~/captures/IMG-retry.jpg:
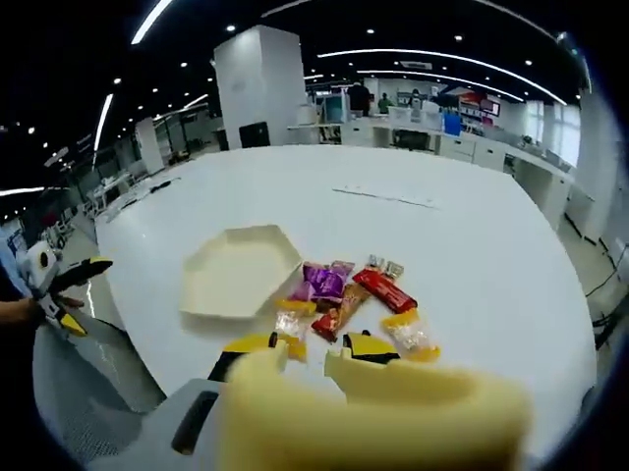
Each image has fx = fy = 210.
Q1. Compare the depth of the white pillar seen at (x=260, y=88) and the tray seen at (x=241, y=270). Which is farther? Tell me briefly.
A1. Looks like the white pillar.

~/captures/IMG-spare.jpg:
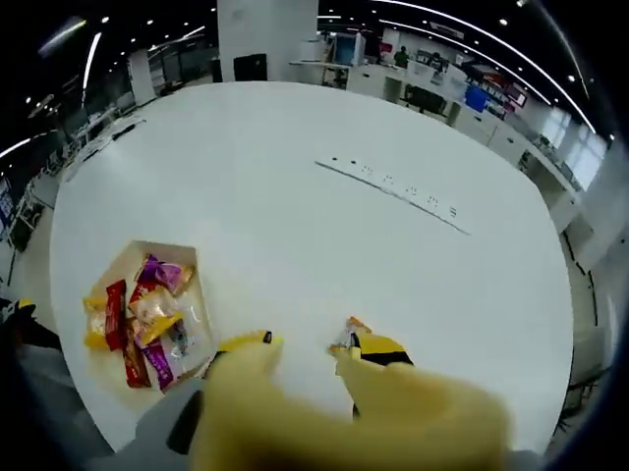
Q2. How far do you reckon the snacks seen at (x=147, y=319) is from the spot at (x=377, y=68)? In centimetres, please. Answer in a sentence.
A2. They're about 232.7 cm apart.

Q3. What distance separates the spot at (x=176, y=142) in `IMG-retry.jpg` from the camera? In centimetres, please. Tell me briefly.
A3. 479.9 cm from the camera.

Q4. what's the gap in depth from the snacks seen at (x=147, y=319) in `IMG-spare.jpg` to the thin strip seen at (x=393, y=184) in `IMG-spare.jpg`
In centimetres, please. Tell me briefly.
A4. By about 17.8 cm.

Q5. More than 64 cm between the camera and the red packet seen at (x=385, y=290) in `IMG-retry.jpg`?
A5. no

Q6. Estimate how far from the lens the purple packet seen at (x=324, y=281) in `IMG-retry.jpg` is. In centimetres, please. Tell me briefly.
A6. Roughly 27.3 cm from the viewpoint.

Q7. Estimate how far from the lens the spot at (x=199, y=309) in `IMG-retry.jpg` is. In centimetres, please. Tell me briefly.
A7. 26.9 cm, roughly.

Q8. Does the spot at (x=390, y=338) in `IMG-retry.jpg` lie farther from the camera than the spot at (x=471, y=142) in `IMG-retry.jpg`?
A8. no

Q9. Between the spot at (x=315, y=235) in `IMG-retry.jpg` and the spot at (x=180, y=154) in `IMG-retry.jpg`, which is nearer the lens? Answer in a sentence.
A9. I'd say the spot at (x=315, y=235) in `IMG-retry.jpg`.

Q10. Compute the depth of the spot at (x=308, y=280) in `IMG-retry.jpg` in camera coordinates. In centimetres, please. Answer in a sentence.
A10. That's 27.8 cm.

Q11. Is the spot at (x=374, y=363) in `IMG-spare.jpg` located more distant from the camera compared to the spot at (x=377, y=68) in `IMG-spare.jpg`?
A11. no

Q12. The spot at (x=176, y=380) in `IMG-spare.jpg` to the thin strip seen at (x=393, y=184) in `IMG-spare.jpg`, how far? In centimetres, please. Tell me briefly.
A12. Best guess: 39.1 cm.

